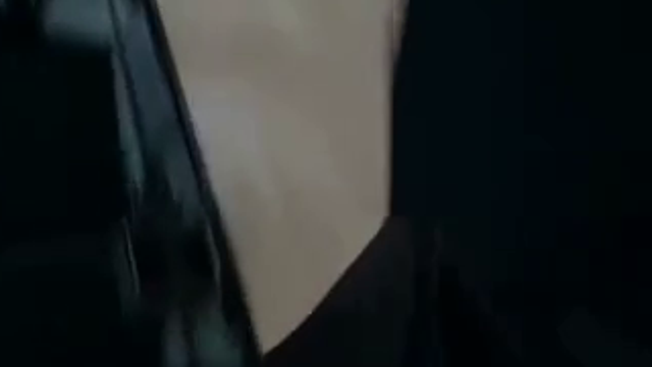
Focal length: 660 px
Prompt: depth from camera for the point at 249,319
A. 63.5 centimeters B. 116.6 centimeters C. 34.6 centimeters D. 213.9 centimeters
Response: C

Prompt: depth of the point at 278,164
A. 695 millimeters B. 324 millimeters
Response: B

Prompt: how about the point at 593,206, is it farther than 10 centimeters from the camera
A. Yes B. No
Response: A

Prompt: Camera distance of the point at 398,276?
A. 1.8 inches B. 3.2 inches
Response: B

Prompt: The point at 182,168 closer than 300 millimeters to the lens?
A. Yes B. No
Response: B

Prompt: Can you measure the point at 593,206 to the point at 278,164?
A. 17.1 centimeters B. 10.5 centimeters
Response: A

